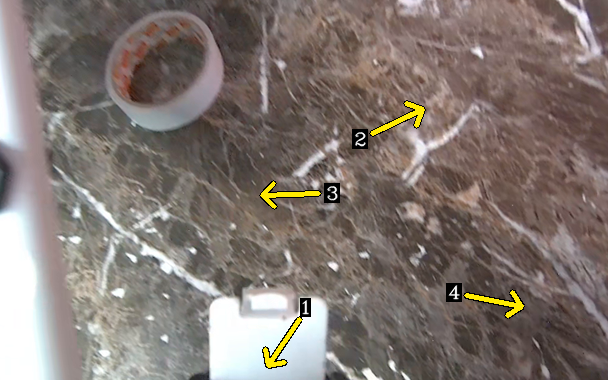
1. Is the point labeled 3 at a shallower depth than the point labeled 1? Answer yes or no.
no
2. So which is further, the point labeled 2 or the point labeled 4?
the point labeled 2
